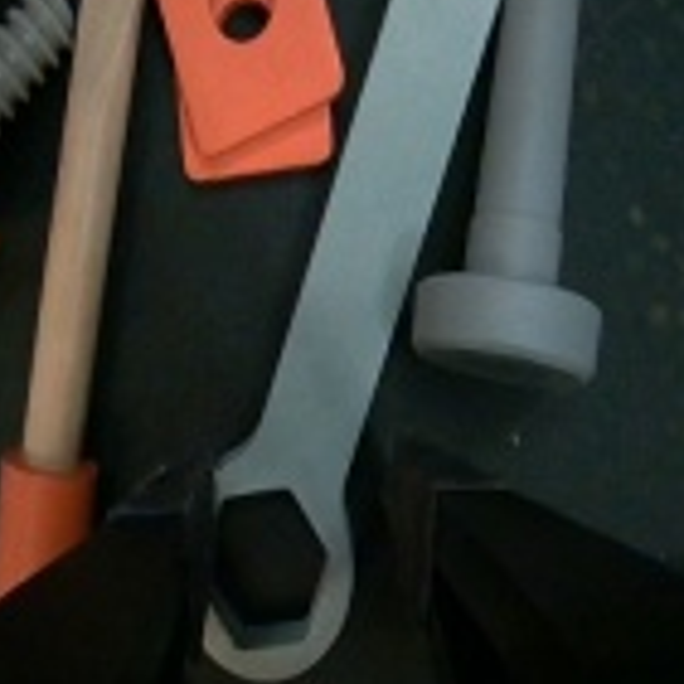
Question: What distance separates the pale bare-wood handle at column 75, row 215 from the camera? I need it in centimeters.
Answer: 14.5

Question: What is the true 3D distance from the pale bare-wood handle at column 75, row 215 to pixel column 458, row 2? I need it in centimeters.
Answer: 7.9

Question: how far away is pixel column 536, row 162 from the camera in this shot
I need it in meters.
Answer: 0.138

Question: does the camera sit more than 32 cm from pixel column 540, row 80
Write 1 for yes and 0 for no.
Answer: 0

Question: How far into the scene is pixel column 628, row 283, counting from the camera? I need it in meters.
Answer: 0.160

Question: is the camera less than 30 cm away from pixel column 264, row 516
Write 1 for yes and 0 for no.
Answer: 1

